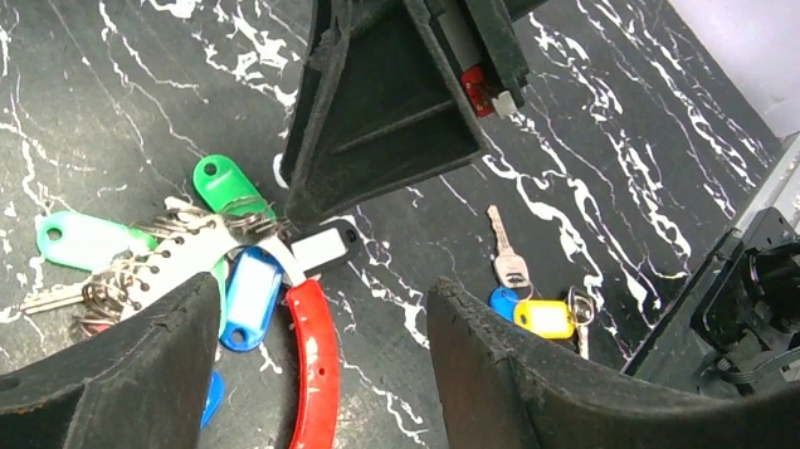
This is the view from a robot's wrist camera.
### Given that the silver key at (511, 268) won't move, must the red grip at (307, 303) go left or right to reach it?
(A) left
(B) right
B

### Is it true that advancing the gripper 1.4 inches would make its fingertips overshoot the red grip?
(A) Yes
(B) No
B

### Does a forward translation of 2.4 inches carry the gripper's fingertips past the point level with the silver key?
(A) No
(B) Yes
A

